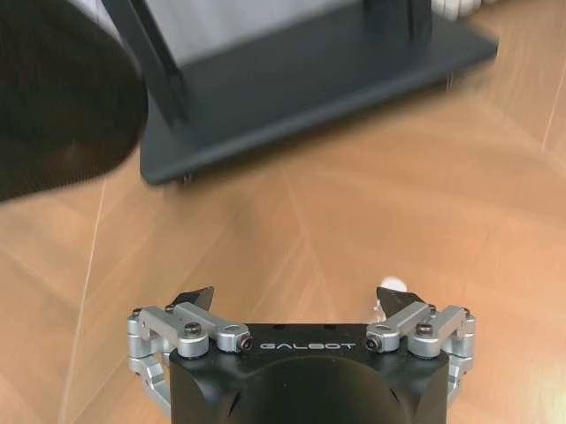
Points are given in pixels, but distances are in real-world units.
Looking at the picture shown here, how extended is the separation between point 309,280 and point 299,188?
16.2 centimetres

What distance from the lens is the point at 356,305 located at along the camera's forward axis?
0.386 m

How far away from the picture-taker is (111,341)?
1.440 feet

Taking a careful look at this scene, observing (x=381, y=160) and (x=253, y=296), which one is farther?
(x=381, y=160)

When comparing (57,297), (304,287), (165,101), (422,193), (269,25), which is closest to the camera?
(304,287)

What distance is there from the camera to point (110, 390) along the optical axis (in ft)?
1.296

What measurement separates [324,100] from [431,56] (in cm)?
17.8

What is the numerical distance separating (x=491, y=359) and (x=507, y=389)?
0.026 metres

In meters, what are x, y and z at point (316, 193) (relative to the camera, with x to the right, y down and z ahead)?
(0.056, -0.032, 0.515)

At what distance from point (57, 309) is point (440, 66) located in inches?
26.26

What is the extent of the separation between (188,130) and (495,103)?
1.603ft

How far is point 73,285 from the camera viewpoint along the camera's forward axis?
1.713 ft

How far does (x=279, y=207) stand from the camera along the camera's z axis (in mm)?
515

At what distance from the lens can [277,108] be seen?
54.0 centimetres

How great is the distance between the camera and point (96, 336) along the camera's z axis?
1.471 feet

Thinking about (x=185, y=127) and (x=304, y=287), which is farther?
(x=185, y=127)

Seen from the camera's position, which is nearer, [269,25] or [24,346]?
[24,346]

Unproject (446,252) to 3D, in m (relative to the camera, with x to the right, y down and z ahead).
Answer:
(0.194, 0.044, 0.397)

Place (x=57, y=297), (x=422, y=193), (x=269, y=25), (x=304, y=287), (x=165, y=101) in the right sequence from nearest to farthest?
(x=304, y=287)
(x=422, y=193)
(x=57, y=297)
(x=165, y=101)
(x=269, y=25)

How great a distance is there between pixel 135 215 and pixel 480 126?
1.861ft

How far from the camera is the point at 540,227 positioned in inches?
15.11

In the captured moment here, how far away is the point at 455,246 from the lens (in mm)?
398

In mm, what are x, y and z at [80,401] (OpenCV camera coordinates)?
(-230, 218, 398)
